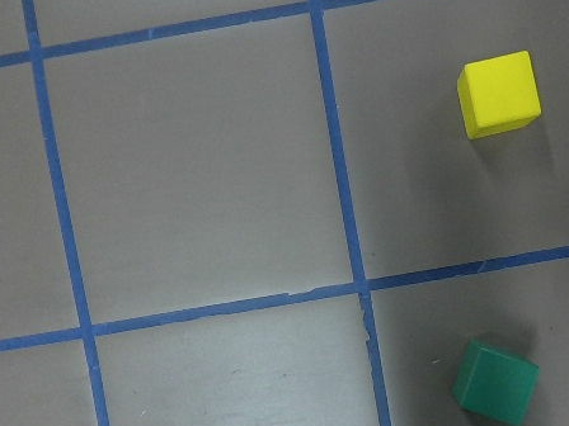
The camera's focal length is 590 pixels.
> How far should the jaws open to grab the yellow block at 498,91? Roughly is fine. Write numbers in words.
Six centimetres
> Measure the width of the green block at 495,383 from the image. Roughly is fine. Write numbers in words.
Six centimetres
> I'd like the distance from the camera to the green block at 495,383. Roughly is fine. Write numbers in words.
Forty-five centimetres
